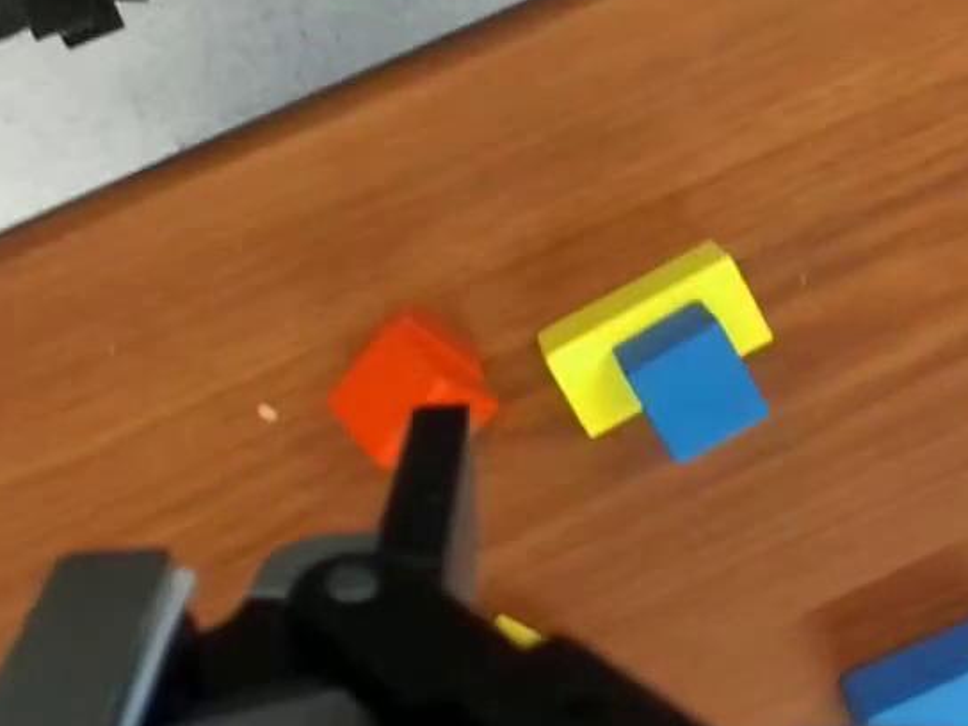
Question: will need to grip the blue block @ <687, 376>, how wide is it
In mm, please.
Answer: 29 mm

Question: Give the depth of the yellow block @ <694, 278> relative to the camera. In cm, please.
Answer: 37.5 cm

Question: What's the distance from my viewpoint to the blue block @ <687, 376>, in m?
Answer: 0.346 m

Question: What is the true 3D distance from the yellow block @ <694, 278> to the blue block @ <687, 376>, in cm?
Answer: 3.9 cm

